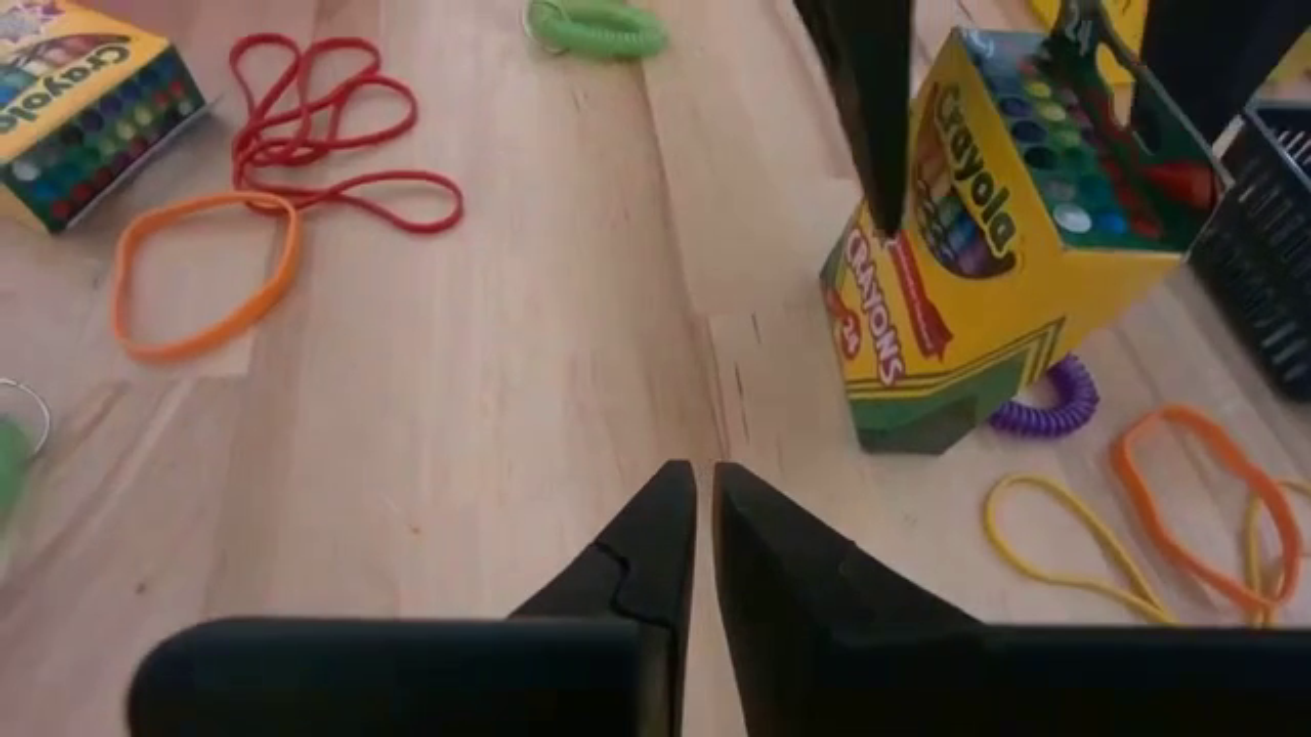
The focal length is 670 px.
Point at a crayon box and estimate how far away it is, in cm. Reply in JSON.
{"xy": [1062, 187], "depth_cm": 13.3}
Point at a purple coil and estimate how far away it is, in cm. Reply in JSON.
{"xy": [1027, 420], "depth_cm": 21.5}
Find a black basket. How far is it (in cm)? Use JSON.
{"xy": [1254, 244], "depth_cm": 24.0}
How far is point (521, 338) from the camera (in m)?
0.21
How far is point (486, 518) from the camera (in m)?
0.18
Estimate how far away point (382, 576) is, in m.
0.17
